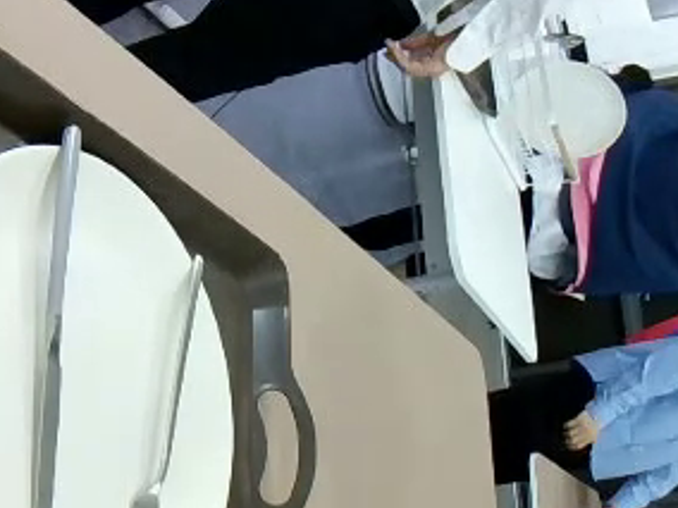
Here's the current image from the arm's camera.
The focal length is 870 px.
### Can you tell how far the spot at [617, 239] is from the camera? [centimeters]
232.2 centimeters

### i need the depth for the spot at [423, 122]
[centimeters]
146.5 centimeters

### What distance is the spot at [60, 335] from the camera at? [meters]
0.411 meters

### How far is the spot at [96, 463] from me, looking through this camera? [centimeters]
42.9 centimeters

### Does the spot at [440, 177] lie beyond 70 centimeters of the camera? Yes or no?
yes

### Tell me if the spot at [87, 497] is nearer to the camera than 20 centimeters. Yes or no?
no

